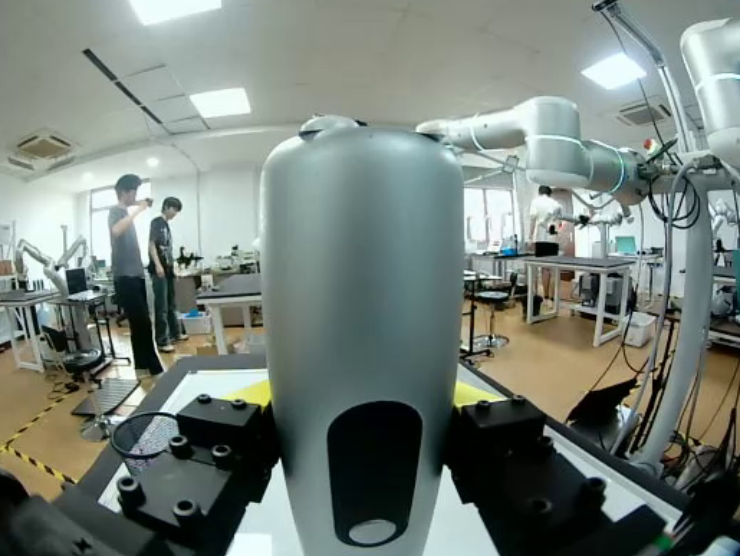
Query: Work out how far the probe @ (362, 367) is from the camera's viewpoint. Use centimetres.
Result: 7
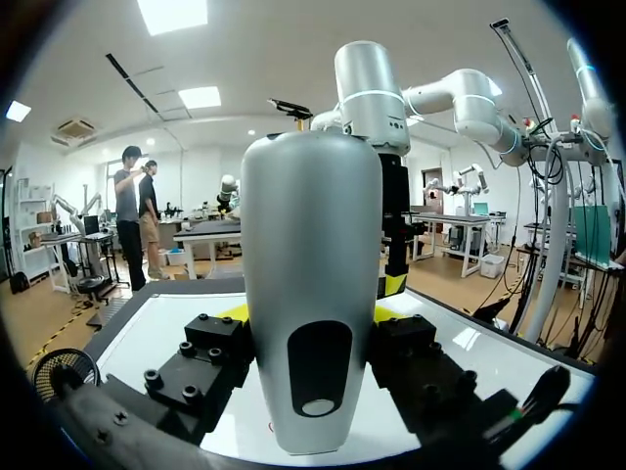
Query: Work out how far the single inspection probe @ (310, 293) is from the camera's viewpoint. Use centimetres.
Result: 7
